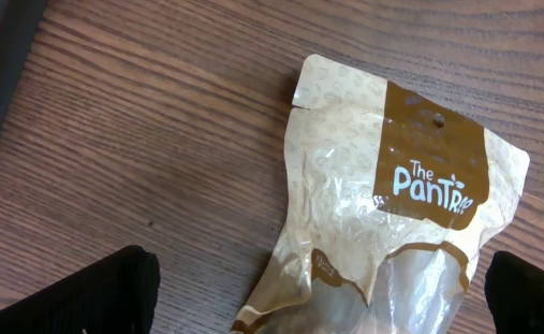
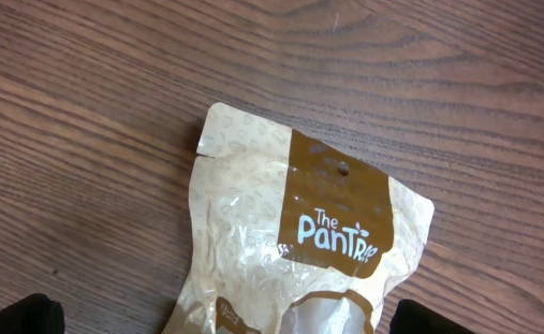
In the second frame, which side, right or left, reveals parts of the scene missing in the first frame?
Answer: right
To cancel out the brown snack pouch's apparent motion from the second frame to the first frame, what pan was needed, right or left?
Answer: right
